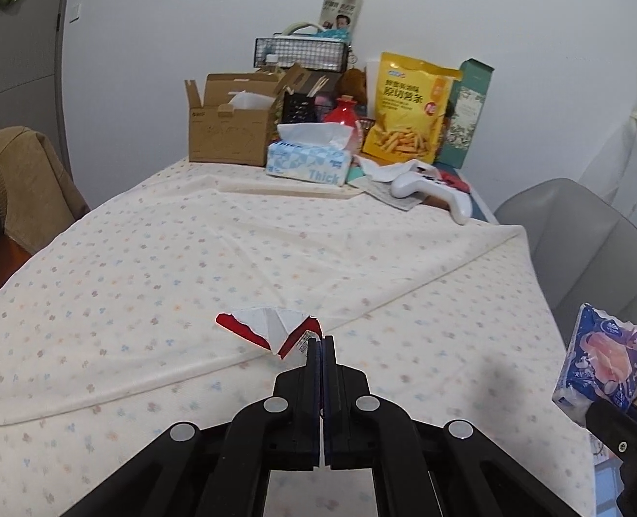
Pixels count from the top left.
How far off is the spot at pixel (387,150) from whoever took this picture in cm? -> 71.0 centimetres
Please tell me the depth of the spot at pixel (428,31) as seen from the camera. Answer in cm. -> 67.4 centimetres
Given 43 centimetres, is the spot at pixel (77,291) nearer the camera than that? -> Yep
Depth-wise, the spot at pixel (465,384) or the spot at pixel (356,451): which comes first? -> The spot at pixel (356,451)
